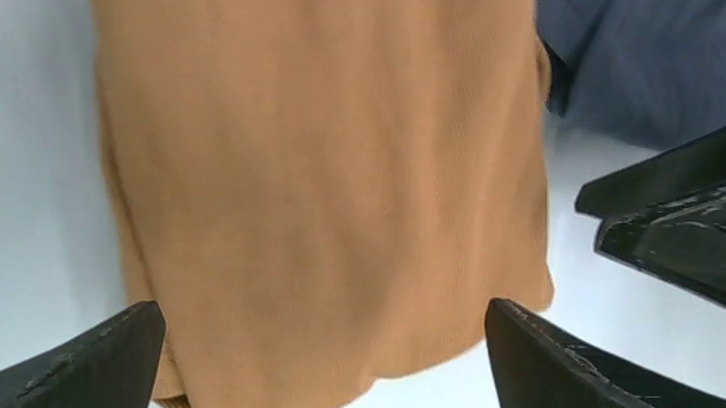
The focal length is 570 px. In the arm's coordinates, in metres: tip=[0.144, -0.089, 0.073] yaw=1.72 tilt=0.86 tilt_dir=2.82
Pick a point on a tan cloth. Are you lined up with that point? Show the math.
Tan cloth: pixel (325, 77)
Going straight down, the gripper lands at: (260, 282)
Gap right in the picture ≈ 0.023 m
Gap up in the picture ≈ 0.067 m
Picture right, in the arm's axes = (cos(yaw), sin(yaw)) = (cos(1.72), sin(1.72)) = (-0.149, 0.989)
Picture up, in the arm's axes = (-sin(yaw), cos(yaw)) = (-0.989, -0.149)
Move = gap right × picture right + gap up × picture up = 0.023 × (-0.149, 0.989) + 0.067 × (-0.989, -0.149) = (-0.070, 0.013) m
Target = tip + move = (0.144, -0.089) + (-0.070, 0.013) = (0.074, -0.076) m
Distance to move = √((-0.070)² + 0.013²) = 0.071 m
Lined up (within 0.02 m)? 0.071 ≥ 0.02, so no
